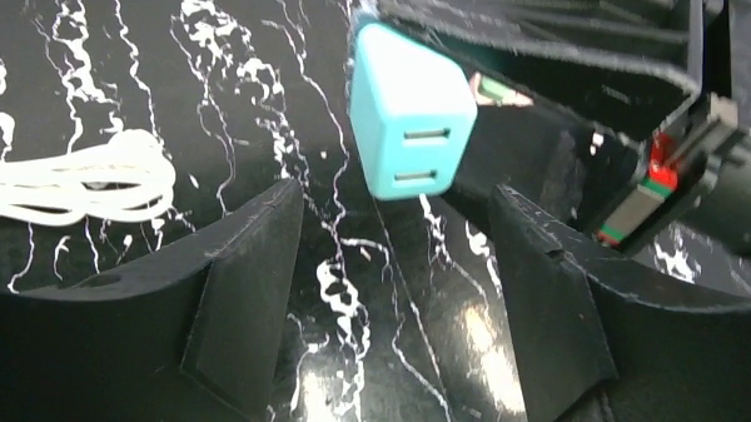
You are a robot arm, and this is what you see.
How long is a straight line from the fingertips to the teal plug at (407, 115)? 1.6 in
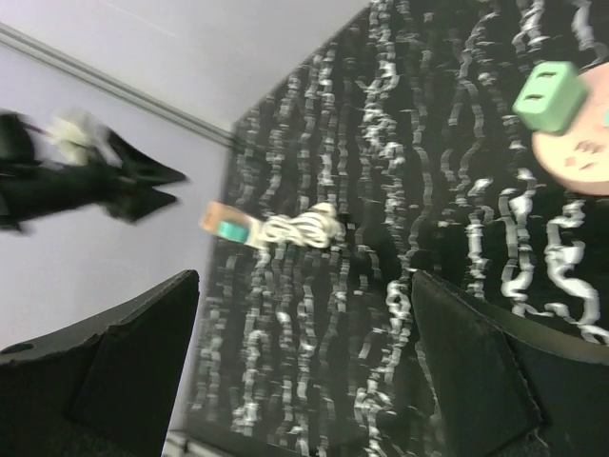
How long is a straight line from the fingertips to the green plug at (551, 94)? 9.8 in
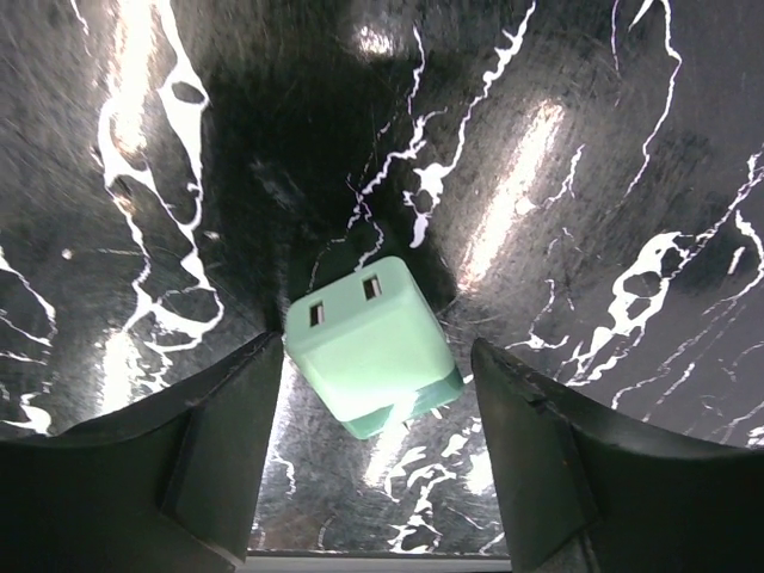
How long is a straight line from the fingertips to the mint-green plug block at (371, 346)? 0.9 in
